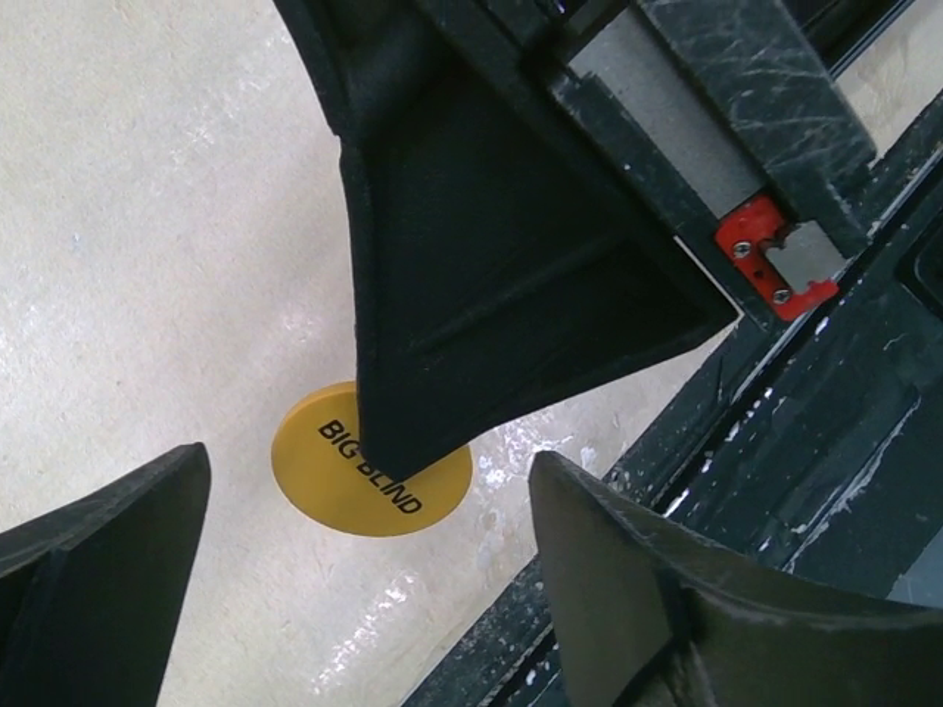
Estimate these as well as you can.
How far is the yellow disc at (338, 489) from me, looking through this camera?
Answer: 15.7 cm.
sideways move needed to align with the yellow disc at (338, 489)?
Answer: 0.8 cm left.
